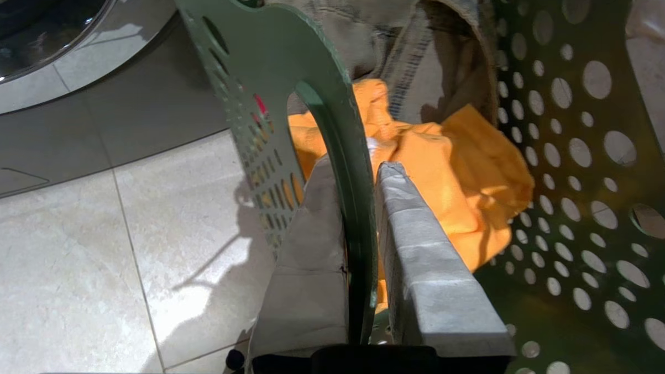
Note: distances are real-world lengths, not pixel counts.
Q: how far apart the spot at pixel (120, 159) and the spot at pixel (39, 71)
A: 32.5 centimetres.
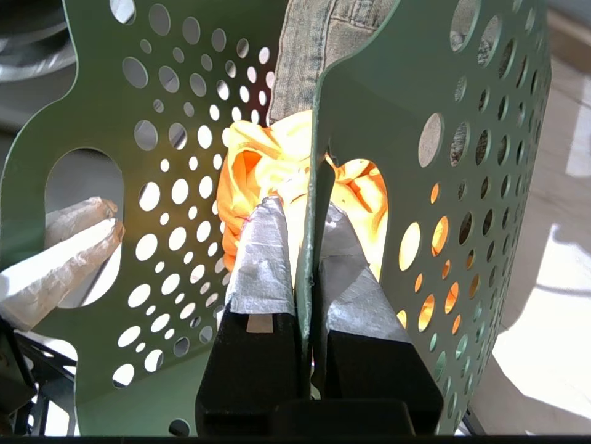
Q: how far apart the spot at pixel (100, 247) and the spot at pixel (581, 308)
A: 67.7 centimetres.
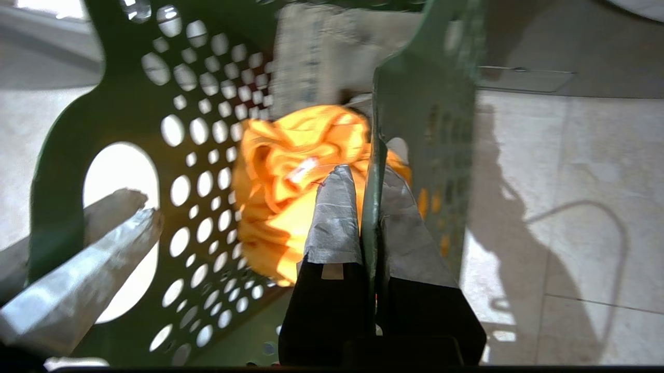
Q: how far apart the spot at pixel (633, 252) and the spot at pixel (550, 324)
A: 20.9 centimetres.
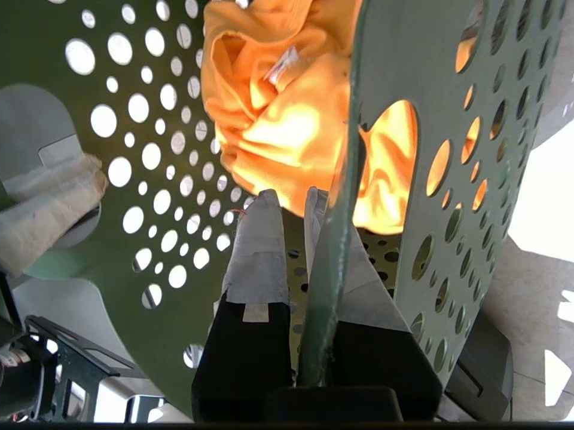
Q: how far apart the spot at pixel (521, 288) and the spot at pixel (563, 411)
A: 23.2 centimetres.
